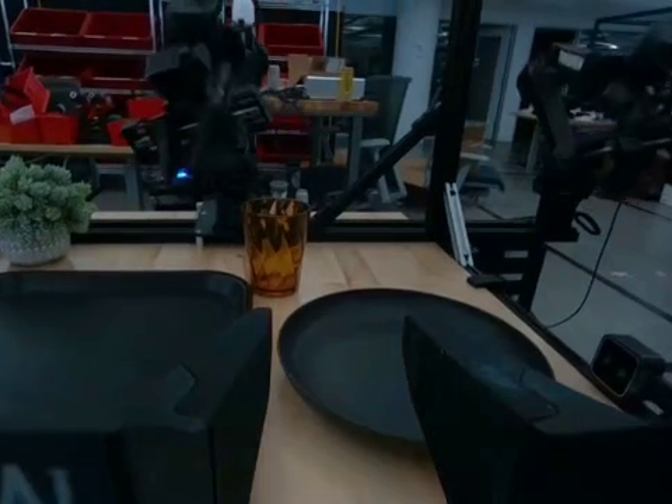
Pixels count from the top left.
<question>Sideways adjustment for the cup at <275, 216>?</question>
<answer>left 47 mm</answer>
<question>Forward distance along the tool axis, fingertips to the cup at <275, 216>?</question>
<answer>432 mm</answer>
